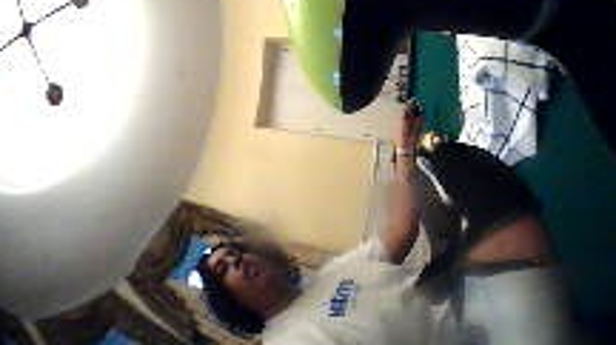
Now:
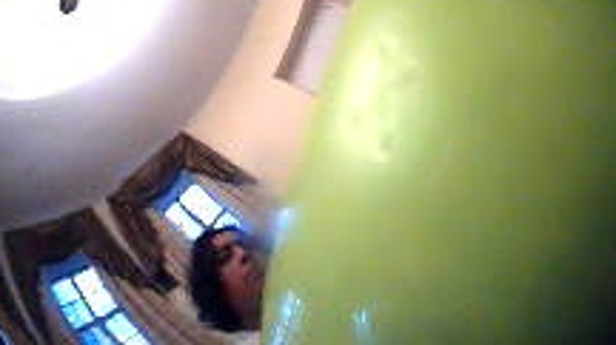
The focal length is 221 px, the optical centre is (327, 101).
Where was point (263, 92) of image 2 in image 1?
[249, 144]
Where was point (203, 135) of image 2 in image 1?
[204, 198]
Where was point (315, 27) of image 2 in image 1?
[279, 72]
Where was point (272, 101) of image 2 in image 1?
[259, 149]
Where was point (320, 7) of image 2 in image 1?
[279, 53]
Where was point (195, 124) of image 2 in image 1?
[193, 189]
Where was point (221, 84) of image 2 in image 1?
[207, 147]
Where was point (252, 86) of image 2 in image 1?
[237, 142]
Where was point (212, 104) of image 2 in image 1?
[204, 167]
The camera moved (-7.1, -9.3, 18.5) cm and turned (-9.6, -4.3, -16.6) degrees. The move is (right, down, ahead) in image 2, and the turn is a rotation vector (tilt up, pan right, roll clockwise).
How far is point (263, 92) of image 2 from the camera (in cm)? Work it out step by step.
Match in image 1: (249, 144)
Lens distortion: small
With the camera's turn undone = (249, 144) rotated by (9.6, 4.3, 16.6) degrees = (264, 86)
Shift in y = 86 - 92 = -6 px, too small to triangulate
Depth by eye ≈ 325.3 cm
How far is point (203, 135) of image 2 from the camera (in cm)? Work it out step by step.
Match in image 1: (204, 198)
Lens distortion: too large to triangulate
Depth by eye ≈ 307.6 cm
